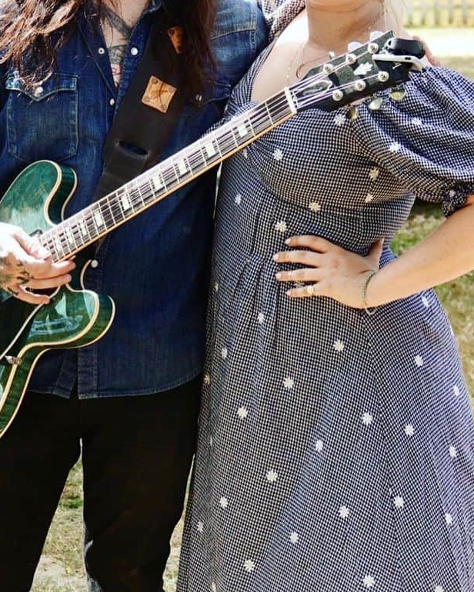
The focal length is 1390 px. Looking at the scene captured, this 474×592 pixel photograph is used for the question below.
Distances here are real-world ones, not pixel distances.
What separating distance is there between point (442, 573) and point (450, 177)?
0.69m

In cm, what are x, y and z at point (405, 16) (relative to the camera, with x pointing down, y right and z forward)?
(-53, 32, 266)

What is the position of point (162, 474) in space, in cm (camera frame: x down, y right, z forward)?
(35, -14, 268)

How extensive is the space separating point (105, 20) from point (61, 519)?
2.40 m

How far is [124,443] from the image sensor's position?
2665mm

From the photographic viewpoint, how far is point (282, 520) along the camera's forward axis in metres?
2.51

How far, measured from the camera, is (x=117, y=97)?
265 cm

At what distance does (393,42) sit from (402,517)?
0.82 meters

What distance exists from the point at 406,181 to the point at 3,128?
0.81 metres

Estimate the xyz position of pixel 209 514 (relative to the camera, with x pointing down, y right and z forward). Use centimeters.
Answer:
(41, -5, 264)

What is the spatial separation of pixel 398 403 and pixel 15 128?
2.94 ft

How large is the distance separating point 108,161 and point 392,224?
0.55 m

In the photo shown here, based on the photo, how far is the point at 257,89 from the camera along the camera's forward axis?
8.58ft

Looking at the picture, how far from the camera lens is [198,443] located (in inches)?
107

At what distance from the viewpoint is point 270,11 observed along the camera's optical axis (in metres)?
2.83

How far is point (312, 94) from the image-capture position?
235 centimetres

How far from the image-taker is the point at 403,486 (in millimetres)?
2458

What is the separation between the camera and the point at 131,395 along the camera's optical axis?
8.71ft
